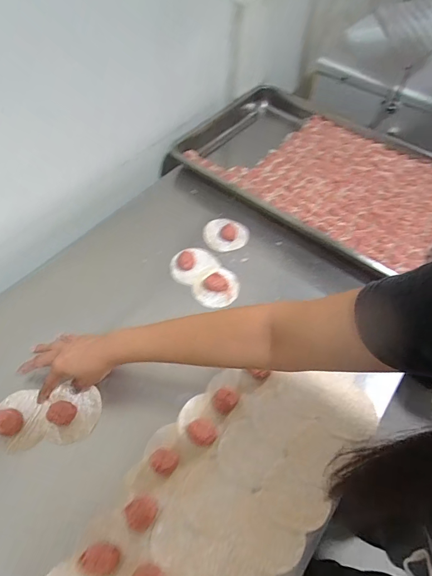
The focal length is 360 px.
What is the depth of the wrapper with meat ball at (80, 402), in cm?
50.4
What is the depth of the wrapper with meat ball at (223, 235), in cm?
70.4
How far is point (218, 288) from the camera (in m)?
0.62
